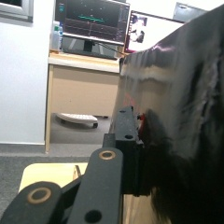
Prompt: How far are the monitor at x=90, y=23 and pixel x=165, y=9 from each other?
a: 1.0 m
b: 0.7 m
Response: b: 0.7 m

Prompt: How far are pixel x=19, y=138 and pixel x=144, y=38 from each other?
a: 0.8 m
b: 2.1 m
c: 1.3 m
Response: c: 1.3 m

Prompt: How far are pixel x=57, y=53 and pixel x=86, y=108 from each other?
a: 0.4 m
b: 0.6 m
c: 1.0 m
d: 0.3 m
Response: a: 0.4 m

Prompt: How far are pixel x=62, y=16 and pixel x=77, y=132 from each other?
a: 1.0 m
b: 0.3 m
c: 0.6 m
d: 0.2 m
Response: a: 1.0 m

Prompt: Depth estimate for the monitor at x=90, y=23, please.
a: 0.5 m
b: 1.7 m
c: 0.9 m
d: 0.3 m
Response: b: 1.7 m

